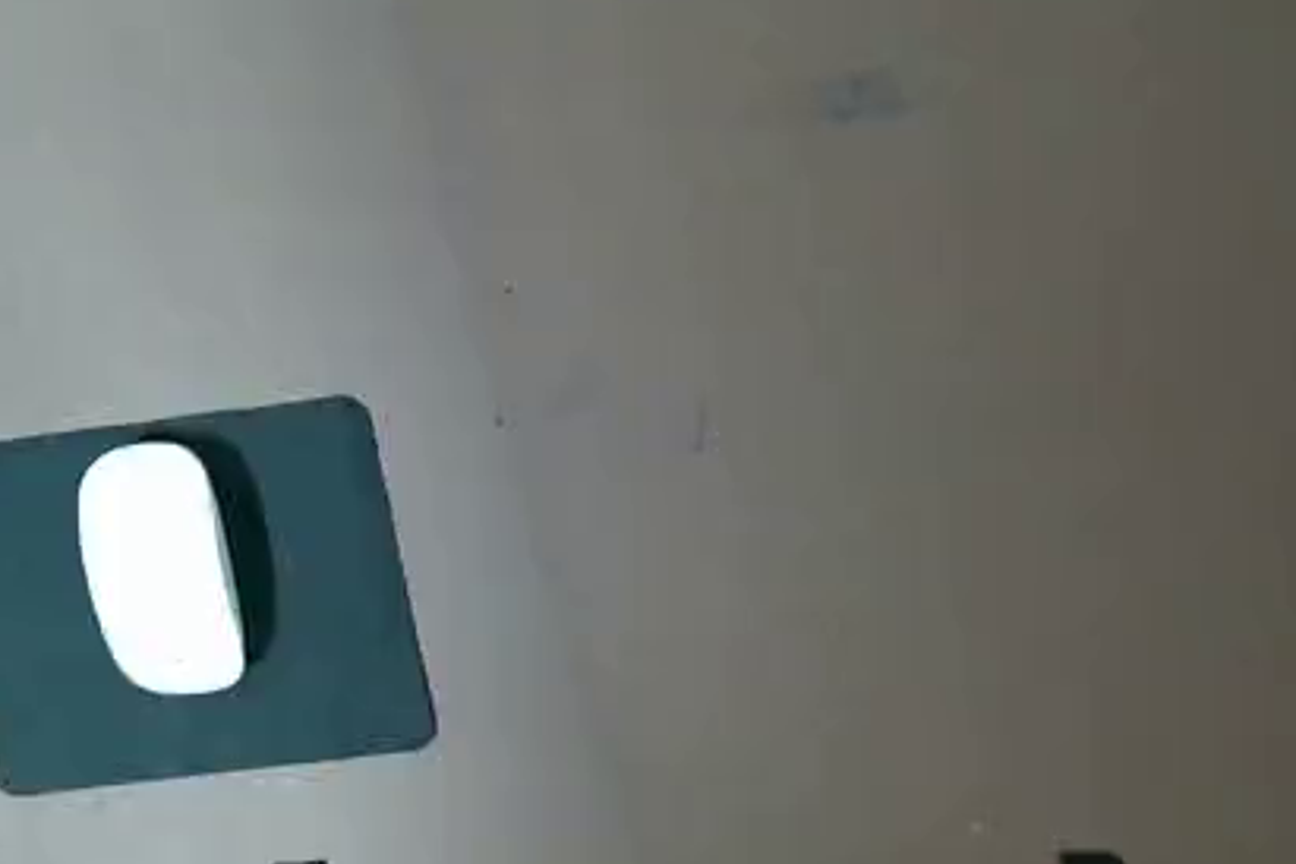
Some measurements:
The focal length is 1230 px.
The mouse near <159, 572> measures 0.064 m across.
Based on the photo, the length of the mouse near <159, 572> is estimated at 0.110 m.
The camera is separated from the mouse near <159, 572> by 0.516 m.
